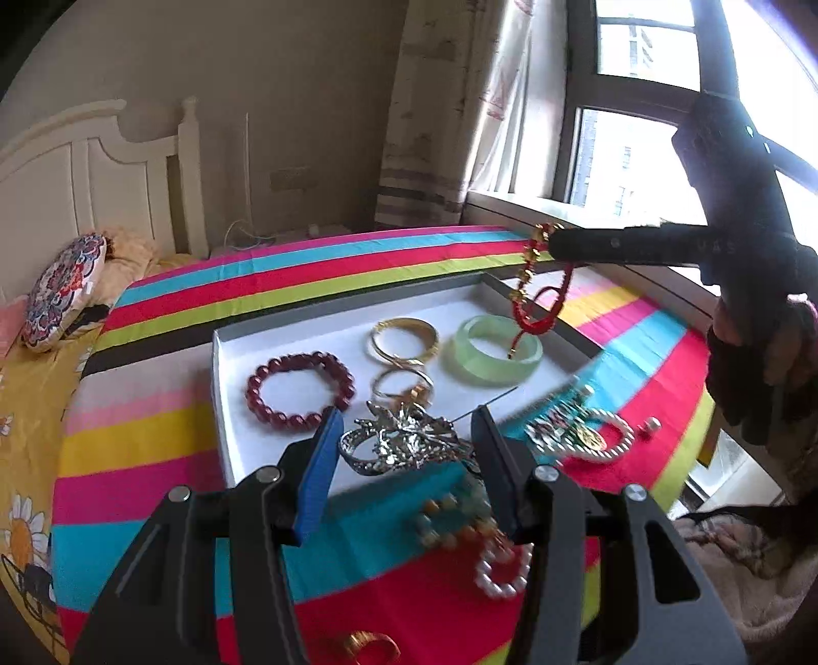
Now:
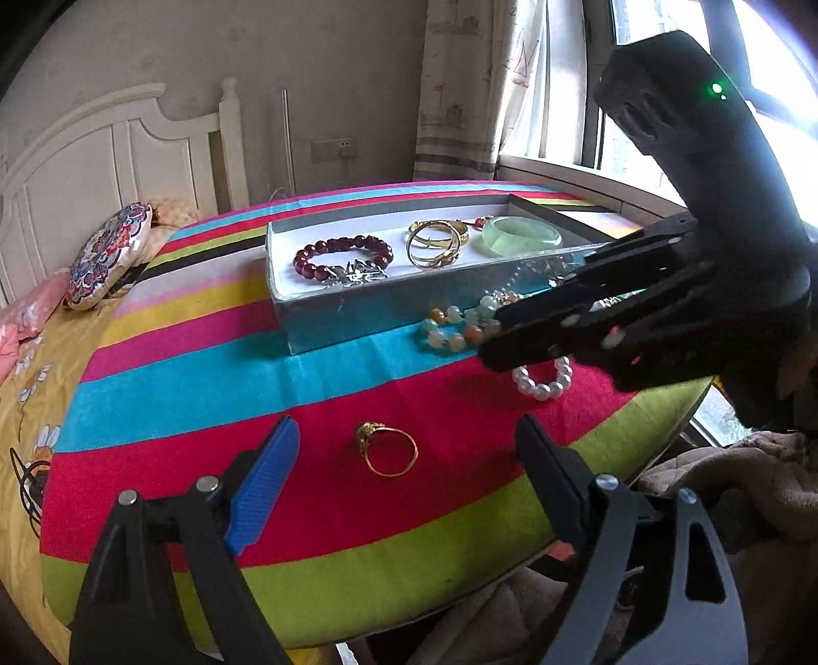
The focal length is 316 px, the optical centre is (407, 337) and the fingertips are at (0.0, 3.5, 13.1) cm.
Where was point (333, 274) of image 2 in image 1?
[289, 425]
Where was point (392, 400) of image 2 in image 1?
[368, 602]
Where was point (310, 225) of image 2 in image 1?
[262, 330]
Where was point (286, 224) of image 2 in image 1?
[235, 327]
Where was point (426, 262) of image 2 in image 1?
[392, 398]
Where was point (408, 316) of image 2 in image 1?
[377, 498]
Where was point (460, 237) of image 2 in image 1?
[430, 351]
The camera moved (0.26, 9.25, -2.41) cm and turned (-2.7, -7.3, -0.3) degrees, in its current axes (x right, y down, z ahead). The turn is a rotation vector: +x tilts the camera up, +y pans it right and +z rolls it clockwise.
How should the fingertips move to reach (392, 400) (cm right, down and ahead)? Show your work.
In image 1: (368, 602)
Lens distortion: too large to triangulate
Depth by eye: about 14.2 cm
Right of the camera = (x - centre x) * depth / focal length = (392 - 407) * 14.2 / 316 = -0.7 cm
Down from the camera = (y - centre y) * depth / focal length = (400 - 337) * 14.2 / 316 = 2.8 cm
From the fingertips = (right, down, depth) - fingertips = (-0.7, 2.8, 14.2) - (0.0, 3.5, 13.1) = (-0.7, -0.7, 1.1) cm
Between the fingers? maybe
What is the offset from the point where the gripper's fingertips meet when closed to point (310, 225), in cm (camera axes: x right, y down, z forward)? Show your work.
In image 1: (262, 330)
Lens distortion: too large to triangulate
Depth by eye: about 29.0 cm
Right of the camera: about -9.6 cm
Down from the camera: about -11.1 cm
From the fingertips = (right, down, depth) - fingertips = (-9.6, -11.1, 29.0) - (0.0, 3.5, 13.1) = (-9.6, -14.6, 15.9) cm
Between the fingers? no
